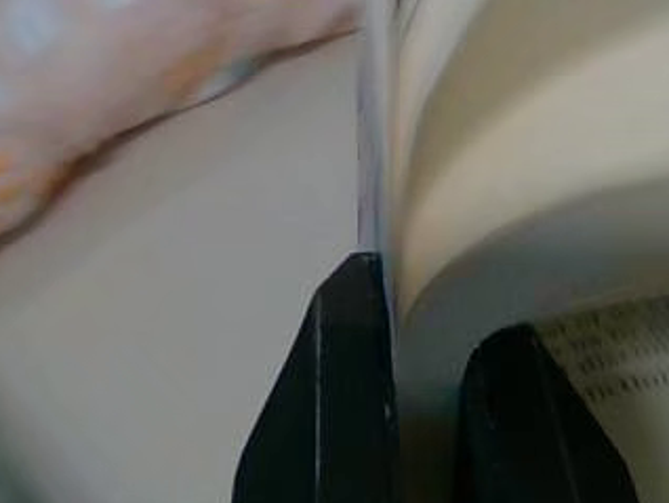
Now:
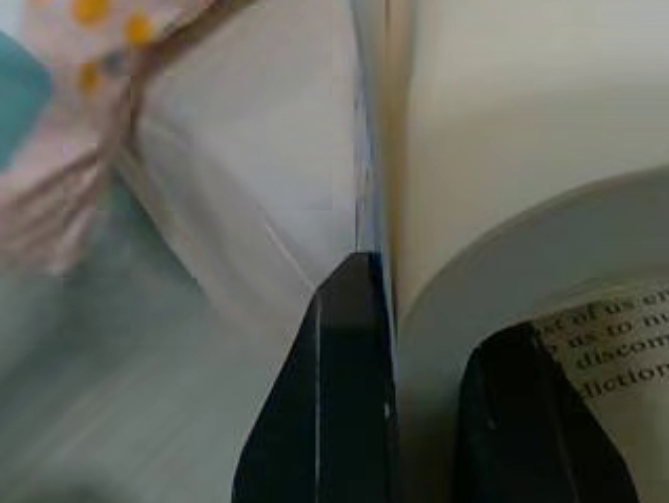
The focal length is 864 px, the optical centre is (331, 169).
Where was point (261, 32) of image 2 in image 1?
[11, 263]
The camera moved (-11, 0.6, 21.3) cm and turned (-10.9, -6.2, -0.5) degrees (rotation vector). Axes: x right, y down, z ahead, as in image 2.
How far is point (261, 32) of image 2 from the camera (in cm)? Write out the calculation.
Match in image 1: (11, 263)
Lens distortion: small
With the camera's turn undone = (11, 263) rotated by (10.9, 6.2, 0.5) degrees = (114, 95)
Shift in x = 114 - 261 = -147 px
Pixels from centre = 114 - 331 = -217 px
Depth = (focal length * move right - pixels from centre * move ahead) / shift = (864 * (-11) - (-217) * 21.3) / (-147) = (-9504 - (-4622.1)) / (-147) = -4881.9 / (-147) = 33.2 cm
